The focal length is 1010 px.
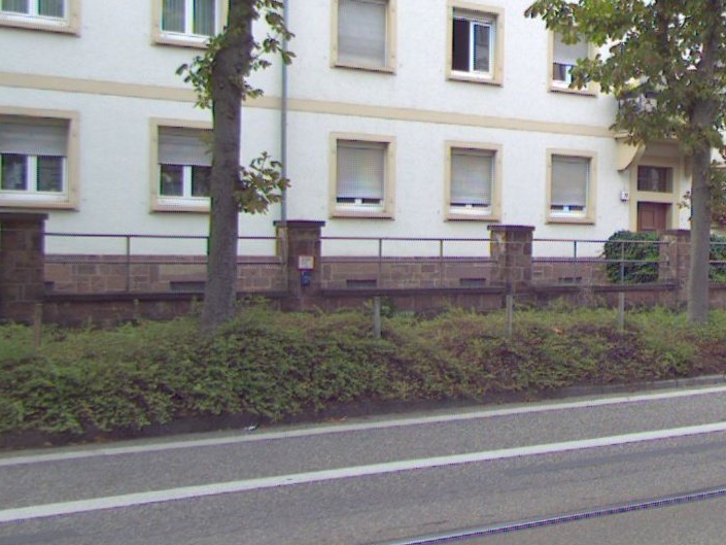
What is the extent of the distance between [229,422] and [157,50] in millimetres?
12256

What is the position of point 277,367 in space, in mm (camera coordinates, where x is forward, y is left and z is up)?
(9294, 737, -812)

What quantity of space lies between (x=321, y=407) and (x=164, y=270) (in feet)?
36.6

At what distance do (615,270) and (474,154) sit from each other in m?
4.40

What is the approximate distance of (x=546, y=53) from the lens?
23.4 metres

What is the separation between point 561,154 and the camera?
23.9 m

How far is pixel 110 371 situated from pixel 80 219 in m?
10.8

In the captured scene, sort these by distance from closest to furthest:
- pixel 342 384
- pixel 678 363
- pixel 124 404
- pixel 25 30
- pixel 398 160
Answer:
pixel 124 404 < pixel 342 384 < pixel 678 363 < pixel 25 30 < pixel 398 160

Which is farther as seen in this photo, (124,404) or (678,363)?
(678,363)

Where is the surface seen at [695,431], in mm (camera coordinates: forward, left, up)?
(7745, -2624, -1208)

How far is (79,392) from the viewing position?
28.0 ft

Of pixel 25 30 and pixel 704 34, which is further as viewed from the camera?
pixel 25 30

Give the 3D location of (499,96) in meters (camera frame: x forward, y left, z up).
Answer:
(22.88, -3.15, 3.86)

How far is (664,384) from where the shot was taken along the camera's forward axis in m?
10.6

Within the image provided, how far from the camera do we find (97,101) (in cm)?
1920

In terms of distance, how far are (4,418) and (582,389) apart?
5447mm

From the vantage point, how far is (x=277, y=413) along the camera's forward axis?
9.02 metres

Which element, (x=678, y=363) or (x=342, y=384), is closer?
(x=342, y=384)

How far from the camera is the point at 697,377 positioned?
1114 centimetres

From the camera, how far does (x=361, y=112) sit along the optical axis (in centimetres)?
2144

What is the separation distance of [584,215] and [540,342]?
1397cm

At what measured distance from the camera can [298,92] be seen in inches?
818

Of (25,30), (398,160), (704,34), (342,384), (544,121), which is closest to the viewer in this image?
(342,384)
